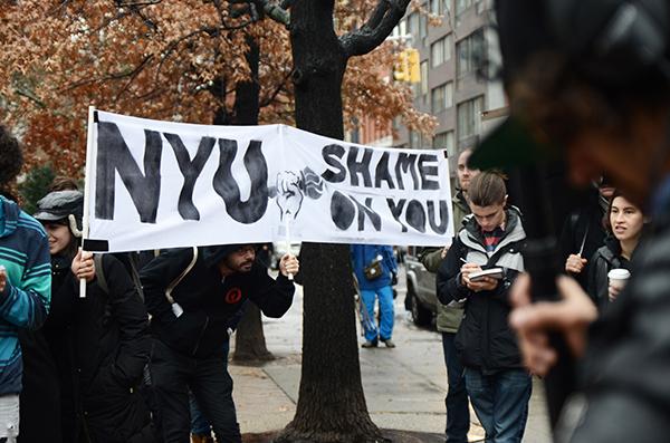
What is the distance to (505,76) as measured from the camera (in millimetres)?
1592

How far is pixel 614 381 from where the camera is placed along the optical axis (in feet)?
3.92

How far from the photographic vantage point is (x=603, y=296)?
5102 mm

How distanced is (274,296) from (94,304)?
54.4 inches

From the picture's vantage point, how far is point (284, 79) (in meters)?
13.6

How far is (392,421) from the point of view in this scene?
8.65 m

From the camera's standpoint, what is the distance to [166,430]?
621 cm

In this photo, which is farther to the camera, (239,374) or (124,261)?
(239,374)

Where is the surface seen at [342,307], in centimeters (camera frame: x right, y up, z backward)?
(6, -66, -762)

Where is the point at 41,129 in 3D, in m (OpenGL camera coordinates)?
(-4.39, 1.37, -14.95)

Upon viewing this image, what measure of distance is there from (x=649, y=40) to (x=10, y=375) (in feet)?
12.4

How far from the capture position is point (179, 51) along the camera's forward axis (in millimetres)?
11836

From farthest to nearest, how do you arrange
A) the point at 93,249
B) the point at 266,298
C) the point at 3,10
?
the point at 3,10 > the point at 266,298 > the point at 93,249

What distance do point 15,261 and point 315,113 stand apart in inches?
133

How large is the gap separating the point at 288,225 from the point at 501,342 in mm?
1622

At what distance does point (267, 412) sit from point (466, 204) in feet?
10.0

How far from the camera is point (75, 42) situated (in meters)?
12.0

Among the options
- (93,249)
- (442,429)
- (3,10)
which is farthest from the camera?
(3,10)

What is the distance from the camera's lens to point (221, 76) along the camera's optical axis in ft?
40.6

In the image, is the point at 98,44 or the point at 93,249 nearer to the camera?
the point at 93,249

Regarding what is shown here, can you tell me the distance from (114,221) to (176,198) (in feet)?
1.83

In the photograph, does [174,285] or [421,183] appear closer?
[174,285]

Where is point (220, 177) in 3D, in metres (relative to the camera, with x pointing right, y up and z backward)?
(-0.73, 0.28, -6.37)
